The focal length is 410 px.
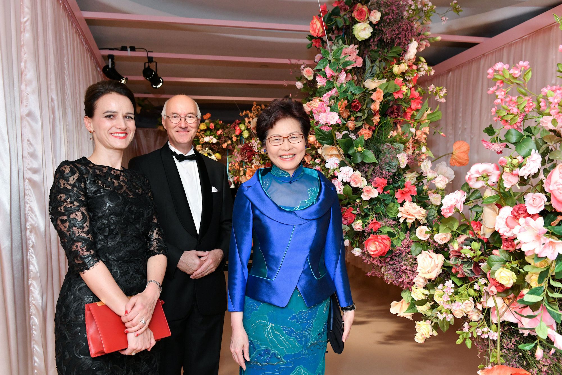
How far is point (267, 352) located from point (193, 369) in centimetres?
71

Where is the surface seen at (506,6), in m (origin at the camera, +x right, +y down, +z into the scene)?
(2.16, -1.73, 3.90)

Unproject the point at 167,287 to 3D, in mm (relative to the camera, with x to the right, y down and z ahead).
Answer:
(-575, 505, 2061)

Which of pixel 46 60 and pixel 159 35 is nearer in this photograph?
pixel 46 60

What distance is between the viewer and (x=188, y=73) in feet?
19.3

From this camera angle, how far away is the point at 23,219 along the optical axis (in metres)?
2.10

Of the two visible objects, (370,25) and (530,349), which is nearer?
(530,349)

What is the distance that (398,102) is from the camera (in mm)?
2379

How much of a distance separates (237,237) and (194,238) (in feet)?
1.72

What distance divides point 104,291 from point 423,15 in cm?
287

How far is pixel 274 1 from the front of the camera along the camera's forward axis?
3822 millimetres

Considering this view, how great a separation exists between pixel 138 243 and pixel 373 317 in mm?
3245

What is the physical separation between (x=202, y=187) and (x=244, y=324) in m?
0.83

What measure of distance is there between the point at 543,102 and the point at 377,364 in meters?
2.44

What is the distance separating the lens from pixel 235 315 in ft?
5.38

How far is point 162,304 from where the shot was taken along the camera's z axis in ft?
6.67

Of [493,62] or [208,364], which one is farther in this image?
[493,62]

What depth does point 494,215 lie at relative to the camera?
4.92 feet

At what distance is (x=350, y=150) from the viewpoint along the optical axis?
7.40 ft

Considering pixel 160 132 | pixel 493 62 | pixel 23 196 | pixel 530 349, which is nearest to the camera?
pixel 530 349

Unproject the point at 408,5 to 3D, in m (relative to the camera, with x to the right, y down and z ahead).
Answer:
(0.77, -1.09, 2.45)

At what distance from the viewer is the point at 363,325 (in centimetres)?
398

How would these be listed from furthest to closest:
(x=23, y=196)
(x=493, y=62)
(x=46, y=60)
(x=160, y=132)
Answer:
1. (x=160, y=132)
2. (x=493, y=62)
3. (x=46, y=60)
4. (x=23, y=196)
